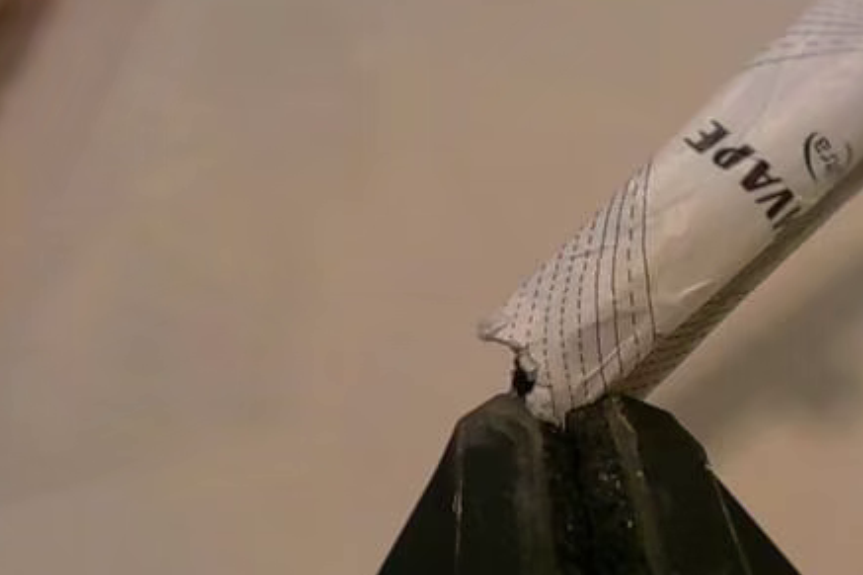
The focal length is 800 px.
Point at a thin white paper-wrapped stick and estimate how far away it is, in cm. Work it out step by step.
Location: (786, 139)
Edge pixels: (744, 70), (858, 191)
Size in pixels = √((858 − 744)² + (191 − 70)²) = 166 px
Real size ≈ 1.9 cm
Distance from the camera = focal length × real size / size in pixels = 800 × 1.9 / 166 = 9.2 cm
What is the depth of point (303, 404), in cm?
20.2
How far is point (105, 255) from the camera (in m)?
0.258
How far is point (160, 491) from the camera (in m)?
0.191
